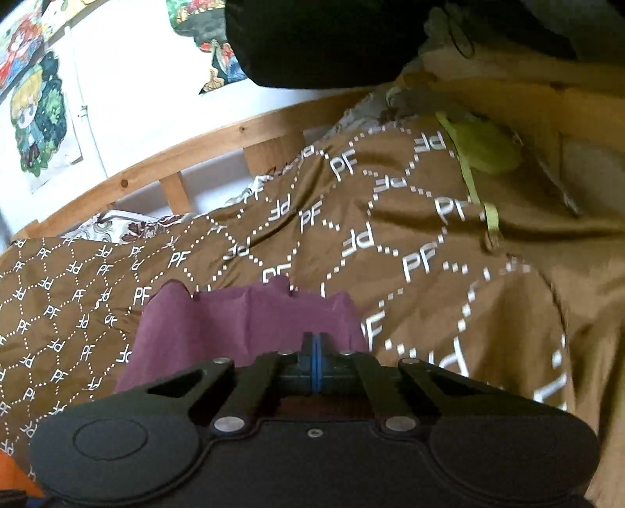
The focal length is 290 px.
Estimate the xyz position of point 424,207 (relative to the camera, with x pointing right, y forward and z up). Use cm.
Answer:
(9.2, 23.6, 5.3)

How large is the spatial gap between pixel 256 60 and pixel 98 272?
0.44m

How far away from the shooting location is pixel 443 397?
0.06 meters

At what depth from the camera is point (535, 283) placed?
119mm

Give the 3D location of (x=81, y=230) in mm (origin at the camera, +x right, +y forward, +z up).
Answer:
(-538, 500, 89)

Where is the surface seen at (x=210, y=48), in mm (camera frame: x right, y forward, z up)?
(-226, 454, 467)

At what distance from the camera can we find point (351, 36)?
22.4 cm

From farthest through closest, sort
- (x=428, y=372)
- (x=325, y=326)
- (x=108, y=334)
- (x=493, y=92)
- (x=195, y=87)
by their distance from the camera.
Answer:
1. (x=195, y=87)
2. (x=108, y=334)
3. (x=493, y=92)
4. (x=325, y=326)
5. (x=428, y=372)

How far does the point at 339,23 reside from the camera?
211 millimetres

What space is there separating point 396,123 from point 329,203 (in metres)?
0.14

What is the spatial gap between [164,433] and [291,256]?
0.917ft

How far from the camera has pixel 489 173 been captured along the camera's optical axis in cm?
24.4

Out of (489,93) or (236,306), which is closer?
(236,306)

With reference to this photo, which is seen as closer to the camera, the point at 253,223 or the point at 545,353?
the point at 545,353

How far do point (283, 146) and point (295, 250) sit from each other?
0.983 ft

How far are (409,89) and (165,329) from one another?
0.45 metres

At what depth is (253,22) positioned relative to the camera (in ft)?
0.74

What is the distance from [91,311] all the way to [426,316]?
1.579 ft

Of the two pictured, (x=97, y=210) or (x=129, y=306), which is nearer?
(x=129, y=306)

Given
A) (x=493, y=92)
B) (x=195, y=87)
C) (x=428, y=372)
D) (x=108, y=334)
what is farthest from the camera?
(x=195, y=87)

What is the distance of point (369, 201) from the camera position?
0.898ft

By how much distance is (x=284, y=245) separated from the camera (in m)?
0.33

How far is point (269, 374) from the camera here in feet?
0.27
